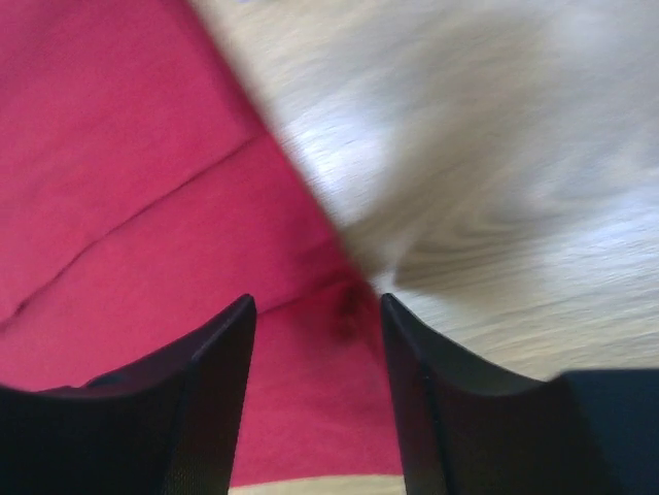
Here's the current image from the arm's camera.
1. quick q: the point at (559, 281) farther from cam than the point at (350, 324)? Reply YES or NO.
NO
2. How far is the point at (512, 335) from where the picture was taken? A rough figure will do. Tell me briefly.
15 cm.
3. Is the point at (2, 111) more in the foreground than the point at (528, 324)? Reply YES or NO.
NO
4. I'd like the distance from the camera to the point at (350, 183). A rough figure will do. Tell me briefly.
15 cm from the camera.
5. From where this photo was taken, how far away is the point at (197, 124)? A rough figure will do. Tell me briefly.
Approximately 16 cm.
6. How far do you reckon the point at (350, 183) is from the point at (512, 335)? A rough figure will do. Tell me briefly.
Just about 8 cm.
